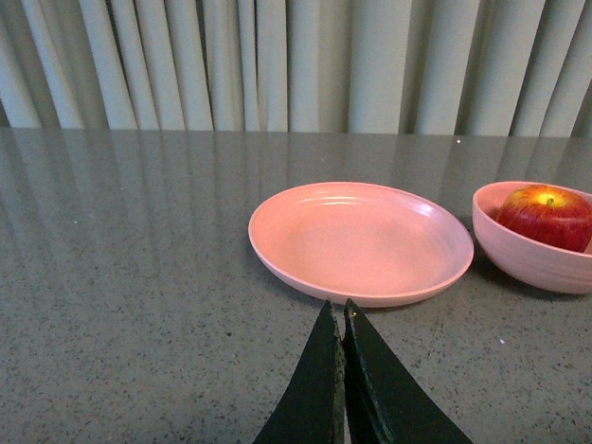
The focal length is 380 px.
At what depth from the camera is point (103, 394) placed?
0.698 feet

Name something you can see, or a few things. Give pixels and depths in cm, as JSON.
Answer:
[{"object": "plate", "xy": [358, 239], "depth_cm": 36.4}, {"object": "bowl", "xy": [535, 257], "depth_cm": 26.8}]

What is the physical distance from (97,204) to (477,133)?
0.67 m

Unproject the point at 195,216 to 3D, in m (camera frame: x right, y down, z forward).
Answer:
(-0.109, -0.006, 0.411)

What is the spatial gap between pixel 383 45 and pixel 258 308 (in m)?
0.54

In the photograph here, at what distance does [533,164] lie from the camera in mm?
592

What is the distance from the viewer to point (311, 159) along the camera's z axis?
0.59 m

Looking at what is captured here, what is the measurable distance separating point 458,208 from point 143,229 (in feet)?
1.15

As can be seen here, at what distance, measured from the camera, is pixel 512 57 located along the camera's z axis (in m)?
0.64

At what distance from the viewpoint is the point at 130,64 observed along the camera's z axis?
650 mm

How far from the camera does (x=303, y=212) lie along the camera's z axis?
398 millimetres

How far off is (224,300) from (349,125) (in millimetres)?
542

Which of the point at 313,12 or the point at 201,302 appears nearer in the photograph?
the point at 201,302

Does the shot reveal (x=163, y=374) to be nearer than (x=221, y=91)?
Yes

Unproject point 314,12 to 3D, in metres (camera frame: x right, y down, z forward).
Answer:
(0.031, -0.336, 0.607)

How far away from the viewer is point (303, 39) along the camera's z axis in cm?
62.7

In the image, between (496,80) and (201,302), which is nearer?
(201,302)

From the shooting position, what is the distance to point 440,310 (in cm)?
28.3
